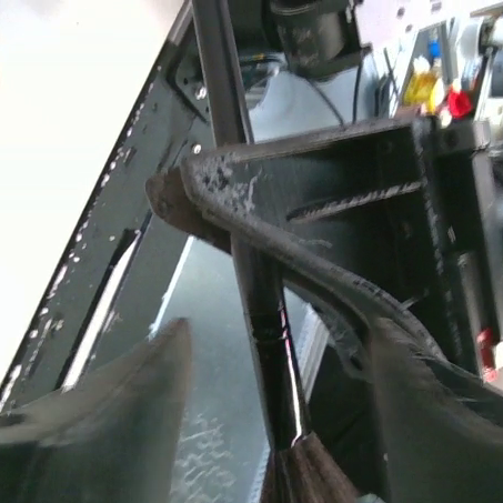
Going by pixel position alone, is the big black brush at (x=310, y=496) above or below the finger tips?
In the image, the big black brush at (x=310, y=496) is below the finger tips.

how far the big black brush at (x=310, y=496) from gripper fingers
It's 0.054 metres.

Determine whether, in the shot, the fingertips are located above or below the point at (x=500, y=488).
In the shot, the fingertips are above the point at (x=500, y=488).

